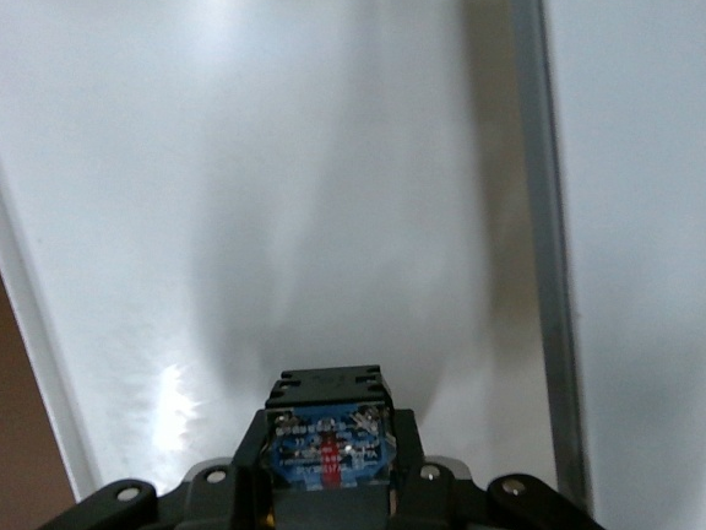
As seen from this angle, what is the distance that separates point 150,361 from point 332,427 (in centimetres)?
10.3

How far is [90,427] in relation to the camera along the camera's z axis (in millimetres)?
205

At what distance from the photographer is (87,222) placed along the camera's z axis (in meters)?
0.187

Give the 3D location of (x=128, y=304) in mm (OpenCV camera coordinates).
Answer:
(-91, 16, 194)

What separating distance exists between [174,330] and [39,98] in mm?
100

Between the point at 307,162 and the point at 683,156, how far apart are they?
0.397 feet

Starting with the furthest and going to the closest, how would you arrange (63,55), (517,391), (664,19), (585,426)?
(517,391), (63,55), (585,426), (664,19)

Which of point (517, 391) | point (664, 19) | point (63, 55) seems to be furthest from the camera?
point (517, 391)

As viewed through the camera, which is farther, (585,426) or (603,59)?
(585,426)

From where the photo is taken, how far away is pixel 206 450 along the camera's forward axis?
0.207 metres

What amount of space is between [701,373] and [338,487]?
0.353ft

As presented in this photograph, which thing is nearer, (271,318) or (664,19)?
(664,19)

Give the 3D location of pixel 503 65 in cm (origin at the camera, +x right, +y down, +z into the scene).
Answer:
(5.6, -7.4, 17.4)

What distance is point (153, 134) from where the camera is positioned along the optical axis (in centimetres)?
18.0

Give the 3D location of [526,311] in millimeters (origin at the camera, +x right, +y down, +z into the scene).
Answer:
(72, 19, 195)

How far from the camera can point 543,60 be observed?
0.375 ft

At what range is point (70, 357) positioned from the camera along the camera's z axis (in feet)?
0.651

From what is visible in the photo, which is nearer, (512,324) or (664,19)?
(664,19)

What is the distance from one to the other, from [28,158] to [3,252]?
38 millimetres

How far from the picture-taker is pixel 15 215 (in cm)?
18.5

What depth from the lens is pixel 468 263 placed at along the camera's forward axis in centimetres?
19.0

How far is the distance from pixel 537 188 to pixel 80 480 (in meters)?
0.218

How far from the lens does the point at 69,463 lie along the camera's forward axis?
0.204m
